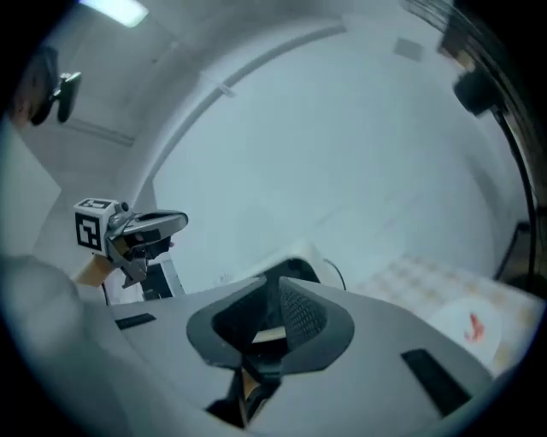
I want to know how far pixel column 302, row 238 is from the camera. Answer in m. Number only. 0.490
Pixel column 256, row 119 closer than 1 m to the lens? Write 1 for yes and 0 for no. 1
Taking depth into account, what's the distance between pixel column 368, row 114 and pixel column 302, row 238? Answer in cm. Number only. 62.2
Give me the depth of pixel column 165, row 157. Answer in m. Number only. 0.834
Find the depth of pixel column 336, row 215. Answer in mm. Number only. 450
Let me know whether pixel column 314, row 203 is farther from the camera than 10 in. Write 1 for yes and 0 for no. 1
